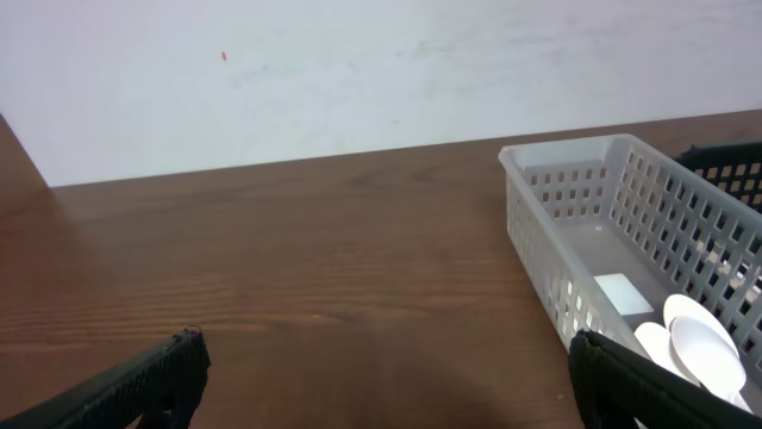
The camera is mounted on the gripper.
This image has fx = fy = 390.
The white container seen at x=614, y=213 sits 0.368 meters from the gripper's fingertips.
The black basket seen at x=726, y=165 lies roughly 0.393 meters from the fingertips.
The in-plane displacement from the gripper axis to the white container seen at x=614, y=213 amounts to 0.228 meters to the right and 0.094 meters down.
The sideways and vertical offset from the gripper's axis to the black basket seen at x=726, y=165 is 0.300 meters to the right and 0.036 meters down.
